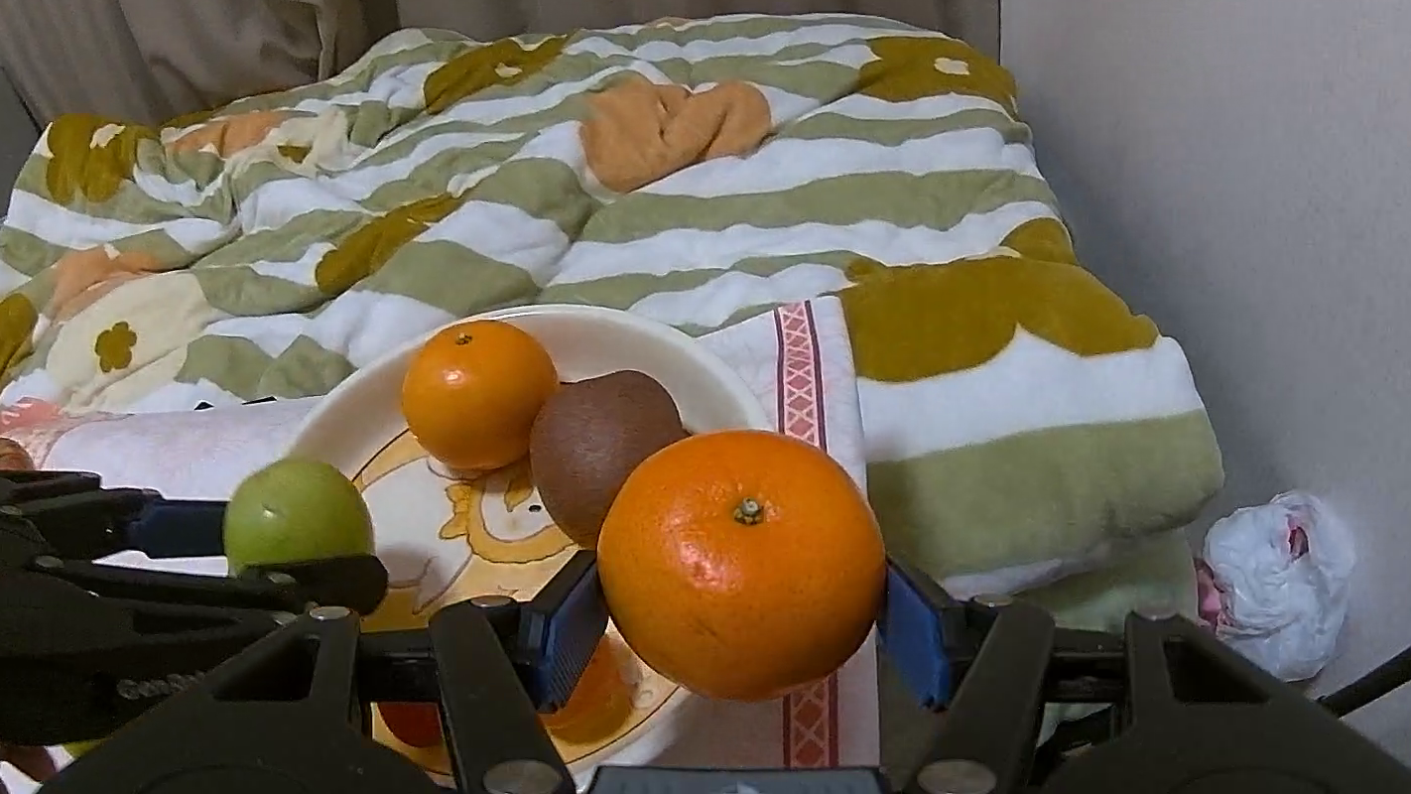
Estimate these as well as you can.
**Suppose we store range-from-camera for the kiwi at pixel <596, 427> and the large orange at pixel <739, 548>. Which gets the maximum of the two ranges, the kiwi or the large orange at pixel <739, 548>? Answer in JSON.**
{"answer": "the kiwi"}

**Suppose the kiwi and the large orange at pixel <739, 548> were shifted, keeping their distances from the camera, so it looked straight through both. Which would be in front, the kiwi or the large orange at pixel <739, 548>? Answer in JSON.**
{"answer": "the large orange"}

